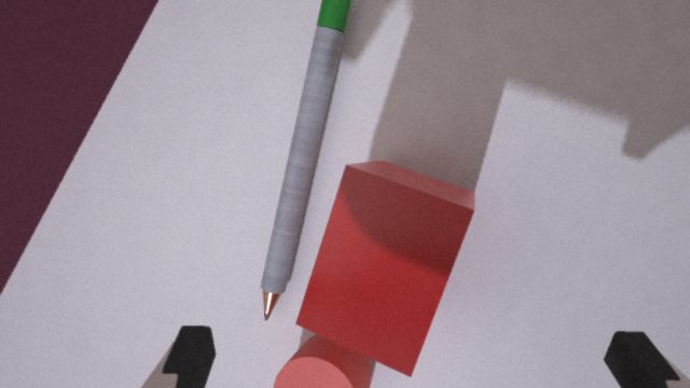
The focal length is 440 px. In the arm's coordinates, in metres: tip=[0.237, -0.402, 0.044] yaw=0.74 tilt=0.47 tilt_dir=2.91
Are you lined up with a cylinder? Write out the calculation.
Cylinder: pixel (325, 366)
Spot straight below the gripper: (416, 325)
Error right in the picture ~ -0.035 m
Error up in the picture ~ -0.031 m
Picture right, in the arm's axes = (cos(yaw), sin(yaw)) = (cos(0.74), sin(0.74)) = (0.738, 0.674)
Picture up, in the arm's axes = (-sin(yaw), cos(yaw)) = (-0.674, 0.738)
Move = error right * picture right + error up * picture up = -0.035 * (0.738, 0.674) + (-0.031) * (-0.674, 0.738) = (-0.005, -0.046) m
Target = tip + move = (0.237, -0.402) + (-0.005, -0.046) = (0.232, -0.448) m
Distance to move = sqrt((-0.005)**2 + (-0.046)**2) = 0.046 m
Lined up (within 0.02 m)? 0.046 >= 0.02, so no
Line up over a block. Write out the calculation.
Block: pixel (385, 261)
Spot straight below the gripper: (416, 325)
Error right in the picture ~ -0.009 m
Error up in the picture ~ 0.017 m
Picture right, in the arm's axes = (cos(yaw), sin(yaw)) = (cos(0.74), sin(0.74)) = (0.738, 0.674)
Picture up, in the arm's axes = (-sin(yaw), cos(yaw)) = (-0.674, 0.738)
Move = error right * picture right + error up * picture up = -0.009 * (0.738, 0.674) + 0.017 * (-0.674, 0.738) = (-0.018, 0.006) m
Target = tip + move = (0.237, -0.402) + (-0.018, 0.006) = (0.219, -0.396) m
Distance to move = sqrt((-0.018)**2 + 0.006**2) = 0.019 m
Already lined up (within 0.02 m)? 0.019 < 0.02, so yes
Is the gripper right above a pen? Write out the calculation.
Pen: pixel (303, 149)
Spot straight below the gripper: (416, 325)
Error right in the picture ~ -0.049 m
Error up in the picture ~ 0.047 m
Picture right, in the arm's axes = (cos(yaw), sin(yaw)) = (cos(0.74), sin(0.74)) = (0.738, 0.674)
Picture up, in the arm's axes = (-sin(yaw), cos(yaw)) = (-0.674, 0.738)
Move = error right * picture right + error up * picture up = -0.049 * (0.738, 0.674) + 0.047 * (-0.674, 0.738) = (-0.068, 0.002) m
Target = tip + move = (0.237, -0.402) + (-0.068, 0.002) = (0.169, -0.400) m
Distance to move = sqrt((-0.068)**2 + 0.002**2) = 0.068 m
Lined up (within 0.02 m)? 0.068 >= 0.02, so no
